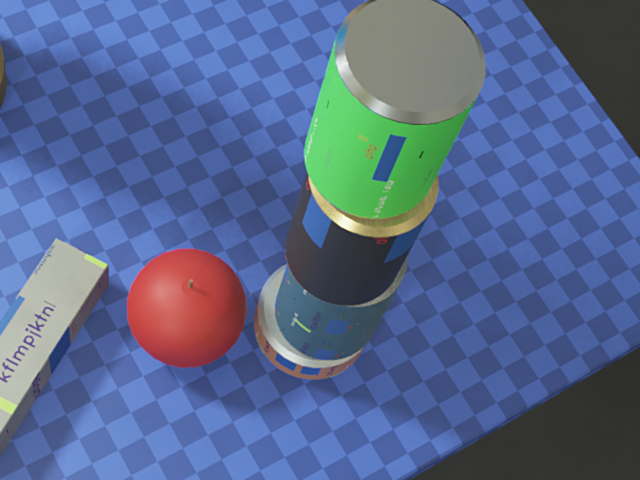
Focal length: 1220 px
How far is the can near (392, 105) from the point at (459, 0)?

I get 51.9 centimetres.

is the point at (156, 354) nearer to camera compared to the can near (392, 105)

no

From where this photo was taken, how far away is the point at (37, 301)?

It's 84.2 centimetres away.

